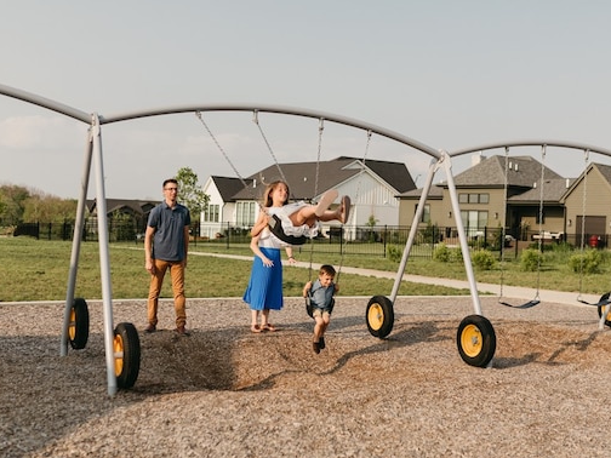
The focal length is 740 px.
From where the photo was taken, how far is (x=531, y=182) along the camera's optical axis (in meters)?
47.3

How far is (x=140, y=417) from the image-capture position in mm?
5302

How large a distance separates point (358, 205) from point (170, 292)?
127 ft

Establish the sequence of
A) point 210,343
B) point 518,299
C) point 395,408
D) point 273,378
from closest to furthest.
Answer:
point 395,408 → point 273,378 → point 210,343 → point 518,299

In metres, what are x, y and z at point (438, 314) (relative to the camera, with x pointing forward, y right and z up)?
(12.54, 2.25, -1.45)

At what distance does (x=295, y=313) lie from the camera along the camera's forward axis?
12241mm

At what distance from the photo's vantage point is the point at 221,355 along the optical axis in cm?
819

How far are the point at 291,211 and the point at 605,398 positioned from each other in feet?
12.6

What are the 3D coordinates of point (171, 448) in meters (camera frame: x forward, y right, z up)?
(4.74, -0.86, -1.41)

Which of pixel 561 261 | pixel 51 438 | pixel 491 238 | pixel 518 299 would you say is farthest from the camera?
pixel 491 238

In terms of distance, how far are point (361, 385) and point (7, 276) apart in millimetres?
13171

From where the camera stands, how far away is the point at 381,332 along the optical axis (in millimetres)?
9591

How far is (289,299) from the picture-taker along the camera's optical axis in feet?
46.3

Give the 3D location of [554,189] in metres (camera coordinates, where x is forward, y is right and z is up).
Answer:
(44.48, 14.99, 2.37)

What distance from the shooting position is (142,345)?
8346mm

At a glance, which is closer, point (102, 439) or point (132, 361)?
point (102, 439)

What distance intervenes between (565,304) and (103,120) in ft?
35.8

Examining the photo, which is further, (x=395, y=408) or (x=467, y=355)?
(x=467, y=355)

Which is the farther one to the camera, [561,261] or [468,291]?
[561,261]

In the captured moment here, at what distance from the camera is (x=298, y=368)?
25.3 ft

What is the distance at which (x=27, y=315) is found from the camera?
11.0 metres

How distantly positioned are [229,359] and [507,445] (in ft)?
11.9

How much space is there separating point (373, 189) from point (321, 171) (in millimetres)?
4618
